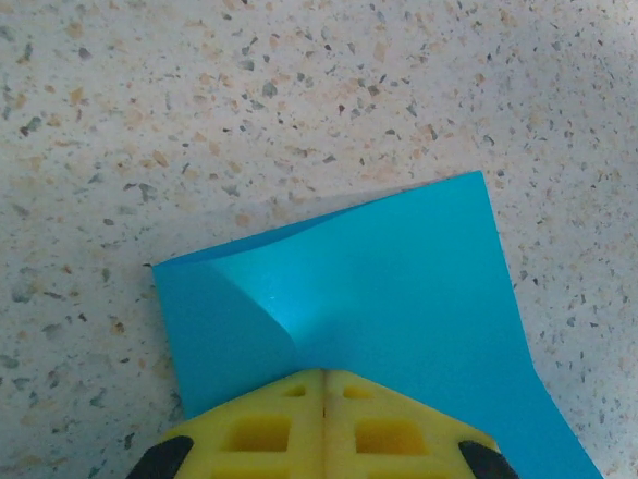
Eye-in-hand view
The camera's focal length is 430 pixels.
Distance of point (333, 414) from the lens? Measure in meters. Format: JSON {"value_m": 0.072}
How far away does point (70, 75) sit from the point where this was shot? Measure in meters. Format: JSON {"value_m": 0.080}
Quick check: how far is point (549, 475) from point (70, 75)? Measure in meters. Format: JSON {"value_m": 0.164}
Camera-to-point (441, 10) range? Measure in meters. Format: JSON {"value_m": 0.125}
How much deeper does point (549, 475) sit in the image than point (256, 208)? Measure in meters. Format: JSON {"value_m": 0.034}
